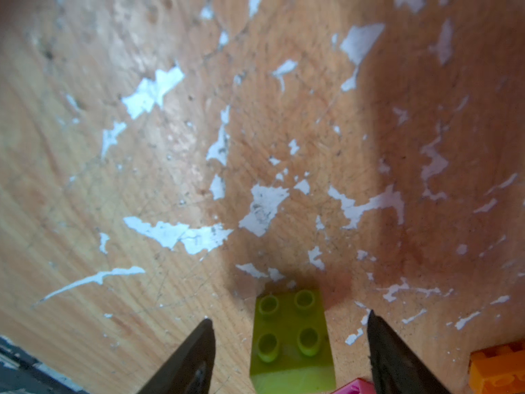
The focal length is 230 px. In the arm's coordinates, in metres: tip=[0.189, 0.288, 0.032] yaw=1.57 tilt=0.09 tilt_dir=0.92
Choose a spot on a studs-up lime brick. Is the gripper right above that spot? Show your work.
Studs-up lime brick: pixel (293, 369)
Where the gripper would land: (293, 330)
Offset right in the image: about -0.001 m
Offset up in the image: about -0.003 m
Image right, in the arm's axes = (cos(yaw), sin(yaw)) = (cos(1.57), sin(1.57)) = (0.001, 1.000)
Image up, in the arm's axes = (-sin(yaw), cos(yaw)) = (-1.000, 0.001)
Move = offset right * image right + offset up * image up = -0.001 * (0.001, 1.000) + (-0.003) * (-1.000, 0.001) = (0.003, -0.001) m
Target = tip + move = (0.189, 0.288) + (0.003, -0.001) = (0.192, 0.287) m
Length of the move = sqrt(0.003^2 + (-0.001)^2) = 0.003 m
Lined up (within 0.02 m)? 0.003 < 0.02, so yes
